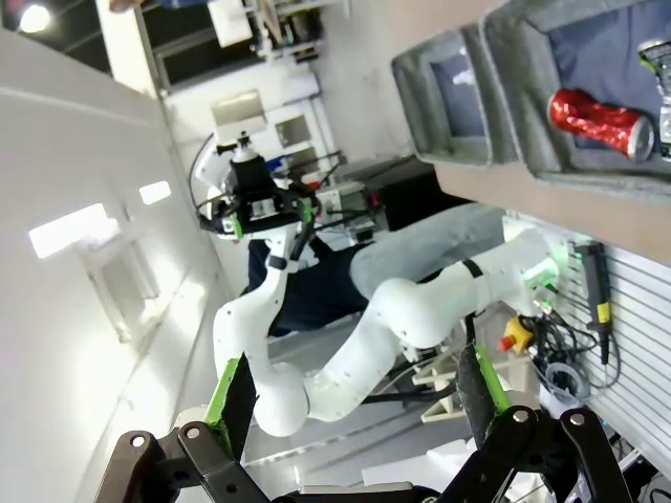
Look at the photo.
Looking at this photo, what's the depth of the spot at (207, 37)? -> 521 centimetres, roughly.
Can you estimate how far the spot at (196, 87) is from the spot at (184, 126)? -> 66 centimetres or so.
Tell me the distance from the viewpoint to the spot at (196, 87). -> 545 centimetres or so.
What distance separates the spot at (504, 443) from the camera? -> The camera is 8 centimetres from the spot at (504, 443).
Tell which is farther away: the spot at (184, 126) or the spot at (131, 226). -> It's the spot at (184, 126).
Could you check which is nearer to the camera, the spot at (337, 122) or the spot at (39, 187)? -> The spot at (39, 187), it seems.
